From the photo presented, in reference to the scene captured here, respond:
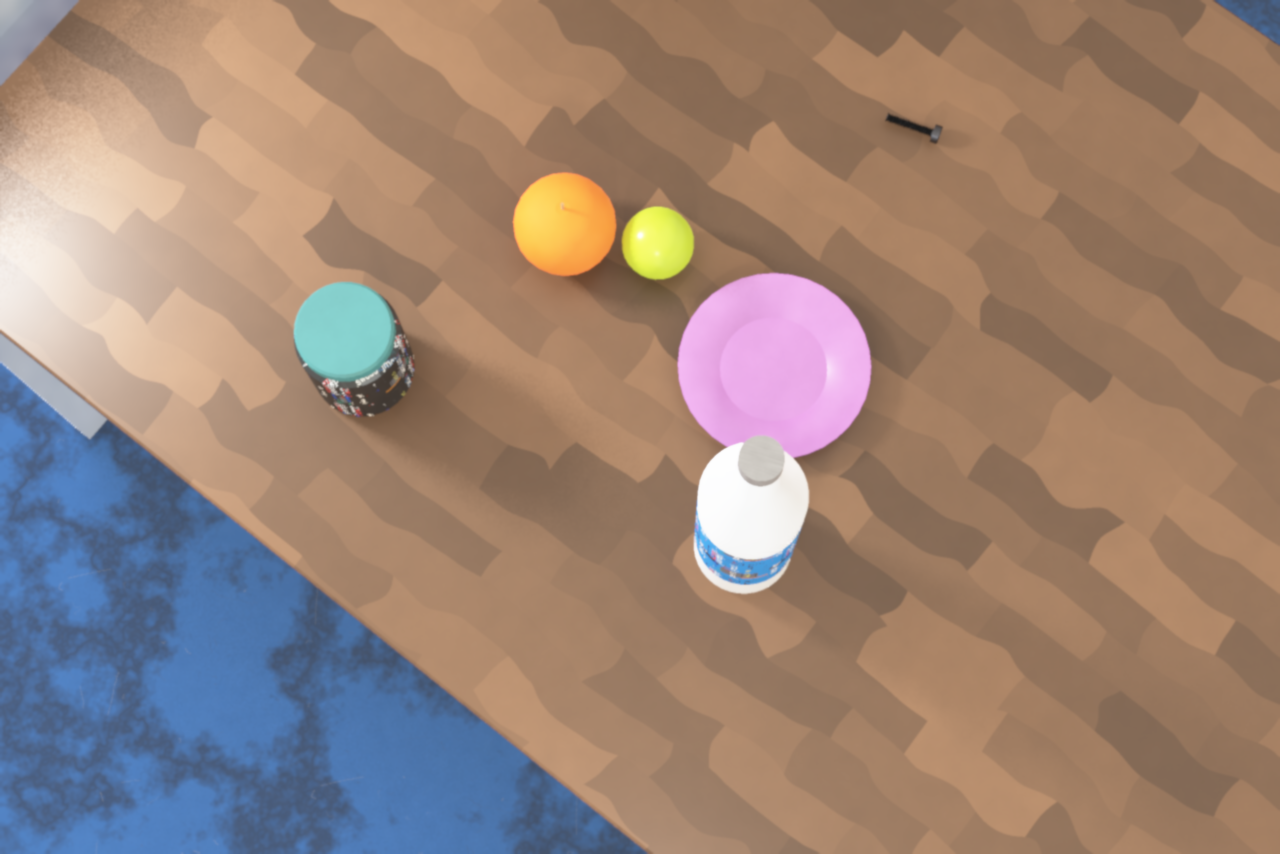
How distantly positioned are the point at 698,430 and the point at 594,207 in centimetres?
19.3

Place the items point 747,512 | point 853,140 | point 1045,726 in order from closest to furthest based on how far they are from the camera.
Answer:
point 747,512 → point 1045,726 → point 853,140

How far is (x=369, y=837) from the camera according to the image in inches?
93.21

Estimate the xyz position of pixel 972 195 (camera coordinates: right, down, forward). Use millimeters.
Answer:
(268, -187, 1683)

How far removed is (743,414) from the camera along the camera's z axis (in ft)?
5.37

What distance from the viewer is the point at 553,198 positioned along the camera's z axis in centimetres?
160.9

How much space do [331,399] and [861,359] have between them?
1.358 ft

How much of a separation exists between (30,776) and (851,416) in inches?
48.10

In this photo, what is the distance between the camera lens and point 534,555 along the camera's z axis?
1616 mm

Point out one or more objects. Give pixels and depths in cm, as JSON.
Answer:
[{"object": "bolt", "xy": [917, 127], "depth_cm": 168.7}, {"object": "ball", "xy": [657, 243], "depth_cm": 161.8}]

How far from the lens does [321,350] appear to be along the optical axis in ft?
5.05

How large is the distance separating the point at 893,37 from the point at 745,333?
0.28 meters

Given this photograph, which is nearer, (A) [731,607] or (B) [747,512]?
(B) [747,512]

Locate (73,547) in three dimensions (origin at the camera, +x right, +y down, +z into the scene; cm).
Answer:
(-66.6, 14.2, 245.0)

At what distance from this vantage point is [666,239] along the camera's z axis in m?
1.62

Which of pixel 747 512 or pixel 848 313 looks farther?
pixel 848 313

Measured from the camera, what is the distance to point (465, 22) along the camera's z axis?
1.72 metres

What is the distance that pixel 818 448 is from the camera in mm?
1619
